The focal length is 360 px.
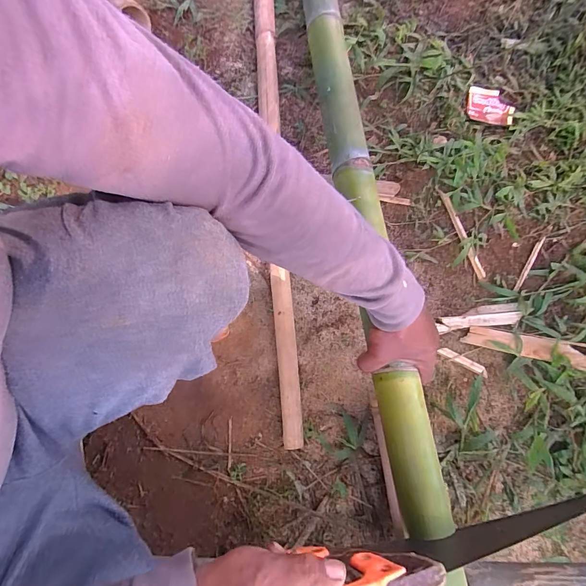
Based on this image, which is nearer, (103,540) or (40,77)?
(40,77)

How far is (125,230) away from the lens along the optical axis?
0.211 metres

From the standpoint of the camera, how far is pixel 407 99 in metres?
0.688

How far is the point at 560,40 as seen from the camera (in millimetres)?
722

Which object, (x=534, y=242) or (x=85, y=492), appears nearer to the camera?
(x=85, y=492)

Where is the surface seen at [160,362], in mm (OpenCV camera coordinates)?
(-86, 45, 230)

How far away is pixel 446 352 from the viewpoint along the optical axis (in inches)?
23.39

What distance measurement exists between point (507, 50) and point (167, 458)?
3.262ft

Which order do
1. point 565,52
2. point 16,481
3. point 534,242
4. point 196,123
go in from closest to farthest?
point 196,123 → point 16,481 → point 534,242 → point 565,52

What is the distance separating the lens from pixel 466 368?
59.2 cm

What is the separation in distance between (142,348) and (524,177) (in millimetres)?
706

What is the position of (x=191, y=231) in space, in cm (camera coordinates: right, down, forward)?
(-6.6, -4.0, 23.1)

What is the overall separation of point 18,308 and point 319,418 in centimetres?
44.8

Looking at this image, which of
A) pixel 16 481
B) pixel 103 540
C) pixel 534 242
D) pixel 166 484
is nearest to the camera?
pixel 16 481

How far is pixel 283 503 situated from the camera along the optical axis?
20.90 inches

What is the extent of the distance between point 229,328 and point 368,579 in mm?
391

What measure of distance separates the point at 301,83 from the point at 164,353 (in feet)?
2.116

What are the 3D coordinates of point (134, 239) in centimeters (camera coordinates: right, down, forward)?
(-9.3, -3.1, 20.9)

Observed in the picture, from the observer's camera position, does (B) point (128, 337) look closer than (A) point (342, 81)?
Yes

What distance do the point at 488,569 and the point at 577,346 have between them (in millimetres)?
376

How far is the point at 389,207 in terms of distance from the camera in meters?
0.649

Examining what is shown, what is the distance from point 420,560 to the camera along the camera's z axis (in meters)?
0.309

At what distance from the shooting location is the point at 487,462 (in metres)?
0.550
